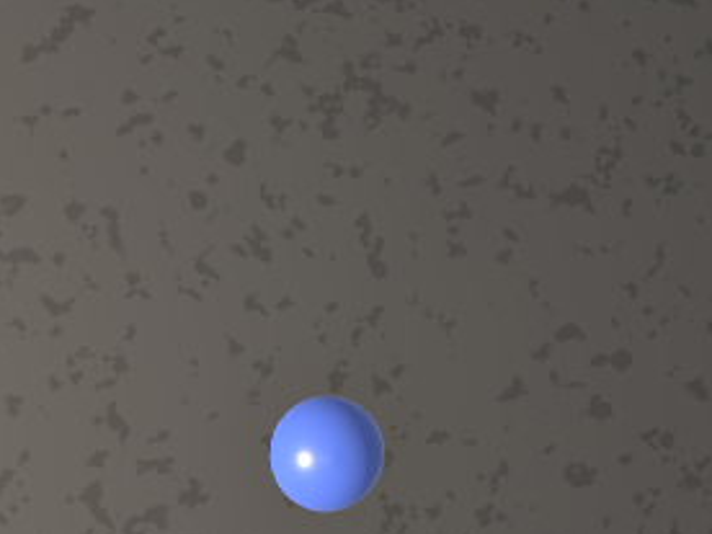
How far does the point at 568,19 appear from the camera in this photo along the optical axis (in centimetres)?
34.7

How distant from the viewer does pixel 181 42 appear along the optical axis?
1.060ft

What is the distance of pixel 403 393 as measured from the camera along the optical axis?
1.036ft

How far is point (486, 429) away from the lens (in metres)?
0.32

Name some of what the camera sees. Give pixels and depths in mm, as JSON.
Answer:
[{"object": "ball", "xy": [326, 452], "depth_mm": 267}]
